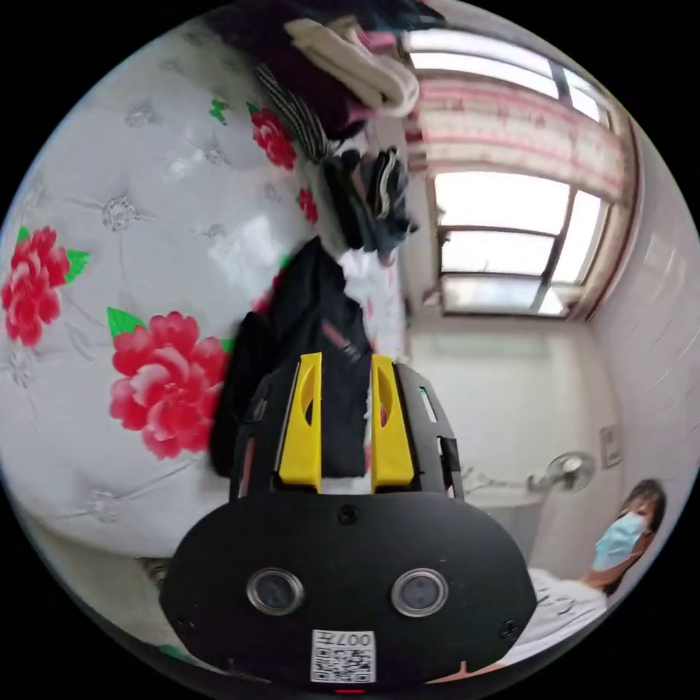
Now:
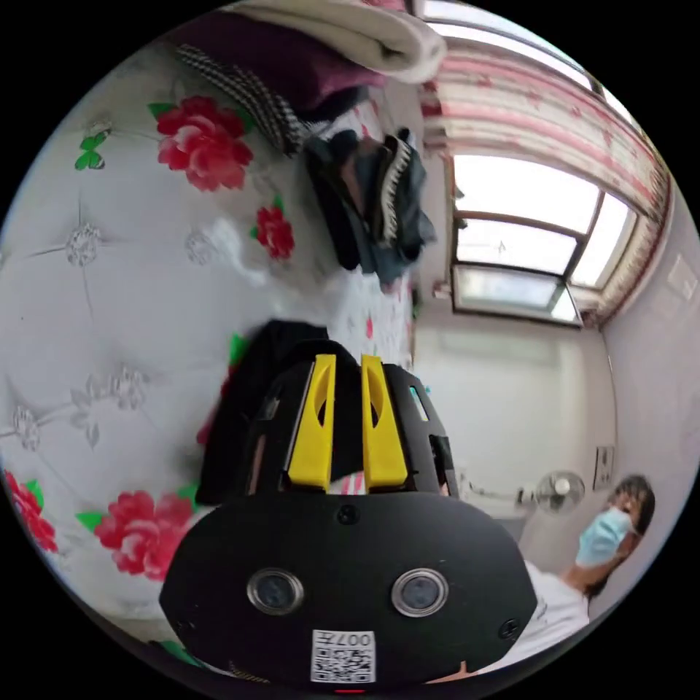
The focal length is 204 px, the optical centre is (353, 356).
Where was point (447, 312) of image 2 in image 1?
[438, 316]
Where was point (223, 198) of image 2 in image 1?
[283, 177]
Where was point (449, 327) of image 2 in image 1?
[441, 330]
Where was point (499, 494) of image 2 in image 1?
[510, 483]
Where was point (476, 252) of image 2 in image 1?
[460, 263]
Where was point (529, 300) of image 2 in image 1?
[514, 301]
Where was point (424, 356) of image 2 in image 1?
[420, 357]
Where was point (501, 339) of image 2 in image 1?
[491, 338]
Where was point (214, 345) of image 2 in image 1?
[276, 254]
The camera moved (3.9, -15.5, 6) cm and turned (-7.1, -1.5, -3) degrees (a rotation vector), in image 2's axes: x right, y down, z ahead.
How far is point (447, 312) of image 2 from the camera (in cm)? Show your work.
In image 1: (438, 316)
Lens distortion: too large to triangulate
Estimated depth: about 188.3 cm
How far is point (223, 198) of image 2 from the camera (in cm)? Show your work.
In image 1: (283, 177)
Lens distortion: too large to triangulate
Estimated depth: about 13.7 cm
